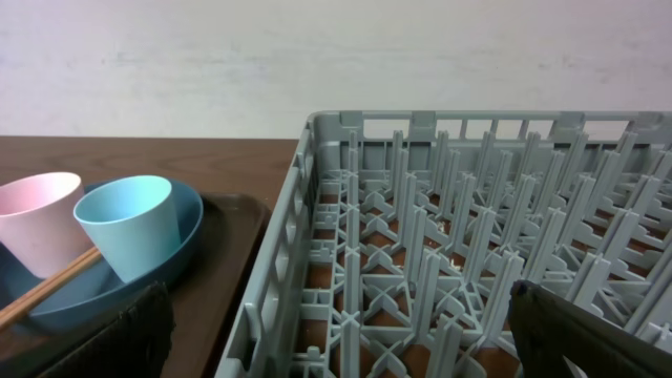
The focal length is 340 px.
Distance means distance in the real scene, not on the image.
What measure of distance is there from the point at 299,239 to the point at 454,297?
0.476ft

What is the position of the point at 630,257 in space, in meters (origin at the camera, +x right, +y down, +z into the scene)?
(0.304, 0.072, 0.345)

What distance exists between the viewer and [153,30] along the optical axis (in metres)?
0.547

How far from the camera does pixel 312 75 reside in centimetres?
56.4

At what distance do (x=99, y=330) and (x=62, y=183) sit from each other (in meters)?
0.336

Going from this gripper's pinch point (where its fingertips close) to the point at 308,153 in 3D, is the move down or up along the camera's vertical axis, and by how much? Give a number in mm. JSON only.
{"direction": "up", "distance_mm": 72}

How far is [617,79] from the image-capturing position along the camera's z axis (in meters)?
0.531

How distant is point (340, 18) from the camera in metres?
0.518

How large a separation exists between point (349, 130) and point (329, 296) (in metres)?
0.232

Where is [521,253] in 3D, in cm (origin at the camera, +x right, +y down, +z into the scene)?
(19.5, 6.8, 35.0)

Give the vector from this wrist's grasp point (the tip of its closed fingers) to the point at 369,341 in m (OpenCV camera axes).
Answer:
(0.028, 0.084, 0.167)

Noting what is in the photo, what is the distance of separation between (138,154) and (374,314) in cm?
50.0

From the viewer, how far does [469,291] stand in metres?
0.310

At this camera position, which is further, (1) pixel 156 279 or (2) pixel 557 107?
(2) pixel 557 107

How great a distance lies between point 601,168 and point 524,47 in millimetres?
232

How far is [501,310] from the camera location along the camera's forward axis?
0.255 m

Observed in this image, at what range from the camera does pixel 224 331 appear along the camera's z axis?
28.5cm

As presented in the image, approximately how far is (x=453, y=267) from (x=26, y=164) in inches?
26.55

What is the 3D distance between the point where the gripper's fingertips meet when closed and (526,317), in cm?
5.0

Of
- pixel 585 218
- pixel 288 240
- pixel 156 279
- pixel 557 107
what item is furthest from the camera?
pixel 557 107

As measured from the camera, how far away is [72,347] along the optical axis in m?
0.065

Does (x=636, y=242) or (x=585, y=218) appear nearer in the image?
(x=636, y=242)

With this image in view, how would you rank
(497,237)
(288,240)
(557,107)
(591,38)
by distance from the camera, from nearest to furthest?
(288,240) < (497,237) < (591,38) < (557,107)

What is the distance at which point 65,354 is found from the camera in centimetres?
6.3

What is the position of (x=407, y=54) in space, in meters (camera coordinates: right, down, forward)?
(0.118, -0.211, 0.536)

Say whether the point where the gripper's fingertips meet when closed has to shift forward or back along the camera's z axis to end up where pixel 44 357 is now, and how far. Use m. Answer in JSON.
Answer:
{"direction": "back", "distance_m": 0.033}

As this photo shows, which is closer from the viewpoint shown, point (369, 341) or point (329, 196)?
point (369, 341)
